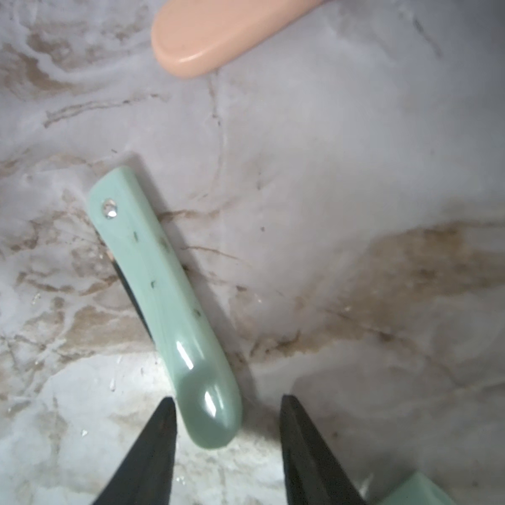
The left-right offset of the mint knife near 163,298 with respect to the end effector is 0.02 meters to the left.
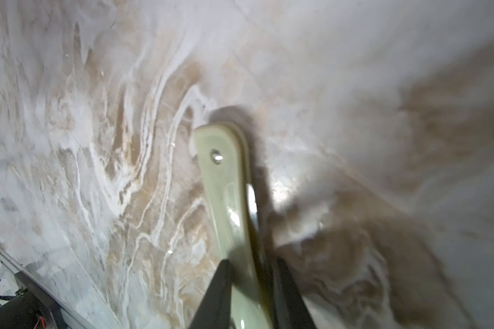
The left-right offset of the sage green fruit knife near 228,191 with respect to the end effector is 0.01 meters to the left.
